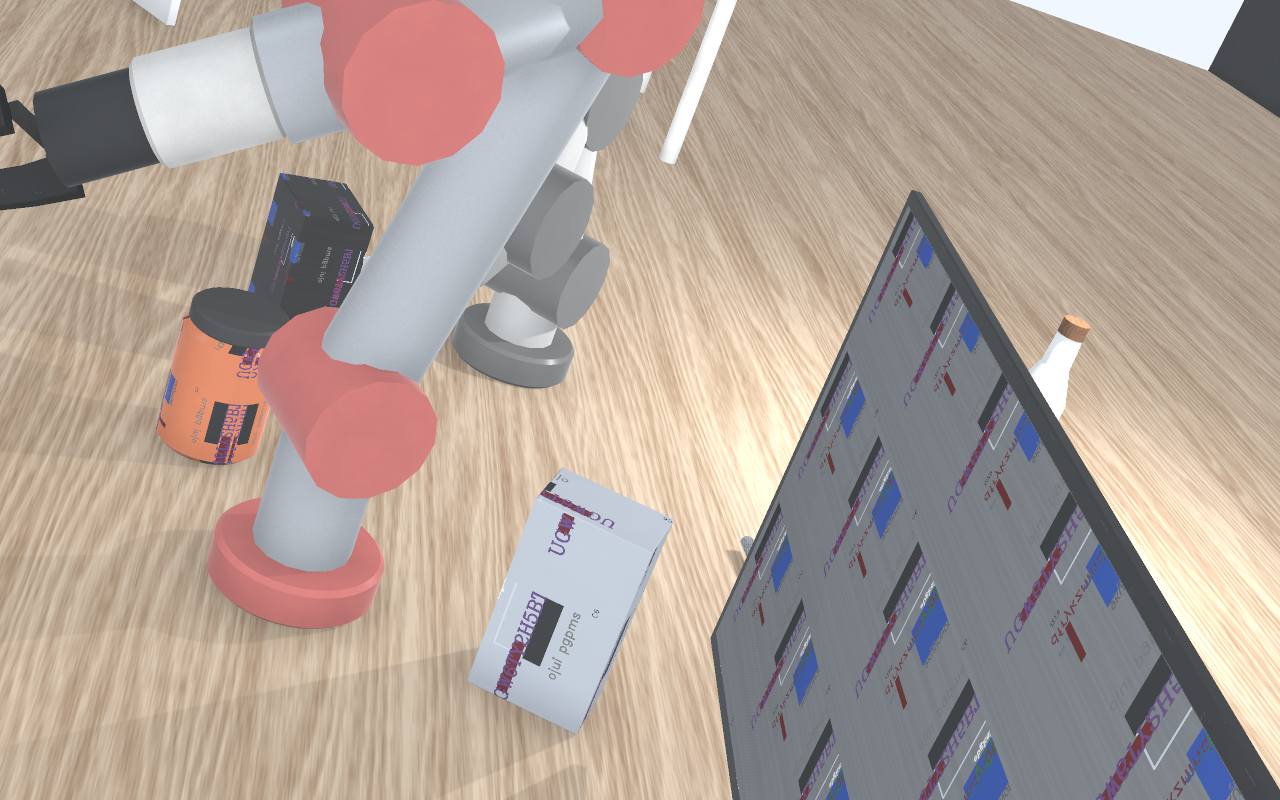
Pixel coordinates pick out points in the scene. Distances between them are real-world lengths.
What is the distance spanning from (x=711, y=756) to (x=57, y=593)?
19.19 inches

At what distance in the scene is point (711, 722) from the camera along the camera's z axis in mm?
1254

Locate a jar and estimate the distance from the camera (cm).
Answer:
(218, 377), 128.6 cm

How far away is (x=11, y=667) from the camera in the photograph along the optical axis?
40.80 inches

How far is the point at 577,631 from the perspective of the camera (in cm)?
115.0

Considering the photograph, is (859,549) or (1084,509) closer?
(1084,509)

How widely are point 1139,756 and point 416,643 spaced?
0.705 metres

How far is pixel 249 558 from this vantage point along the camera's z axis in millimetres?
1170

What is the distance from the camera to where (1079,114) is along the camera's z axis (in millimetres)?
4341

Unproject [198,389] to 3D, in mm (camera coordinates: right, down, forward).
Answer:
(-354, -8, 1292)

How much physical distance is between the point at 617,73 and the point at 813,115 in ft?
7.284

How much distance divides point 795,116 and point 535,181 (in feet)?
7.002

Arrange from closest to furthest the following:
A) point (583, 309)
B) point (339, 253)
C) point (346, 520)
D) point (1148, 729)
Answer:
point (1148, 729), point (346, 520), point (339, 253), point (583, 309)

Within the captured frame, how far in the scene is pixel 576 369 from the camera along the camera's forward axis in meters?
1.748

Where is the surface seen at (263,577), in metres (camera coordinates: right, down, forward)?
(-0.271, 0.128, 1.157)

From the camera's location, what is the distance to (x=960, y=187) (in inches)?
122.73

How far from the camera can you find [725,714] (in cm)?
112.8

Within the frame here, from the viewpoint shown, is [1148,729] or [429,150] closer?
[1148,729]
